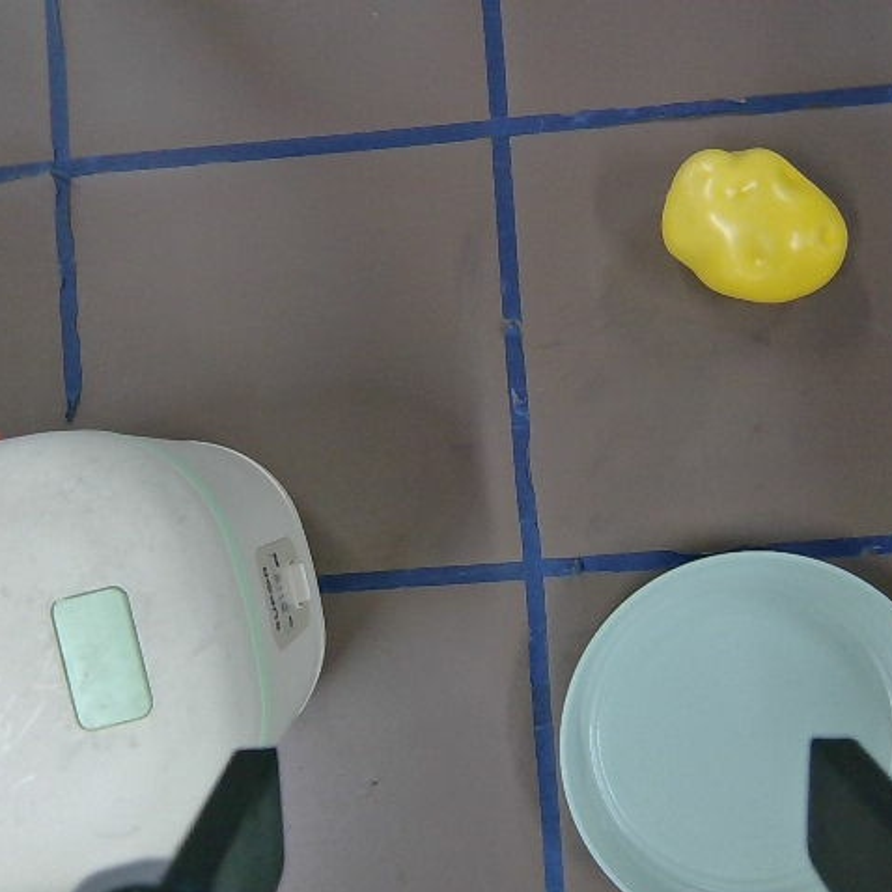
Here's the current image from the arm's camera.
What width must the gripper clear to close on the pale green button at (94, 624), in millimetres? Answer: Something like 25 millimetres.
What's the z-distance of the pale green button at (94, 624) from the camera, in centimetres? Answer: I'd say 29 centimetres.
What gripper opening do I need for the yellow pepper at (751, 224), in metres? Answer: 0.09 metres
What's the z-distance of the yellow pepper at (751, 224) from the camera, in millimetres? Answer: Maybe 418 millimetres.
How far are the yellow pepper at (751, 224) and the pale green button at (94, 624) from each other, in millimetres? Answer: I'd say 335 millimetres.
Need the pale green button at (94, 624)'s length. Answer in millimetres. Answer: Best guess, 44 millimetres.
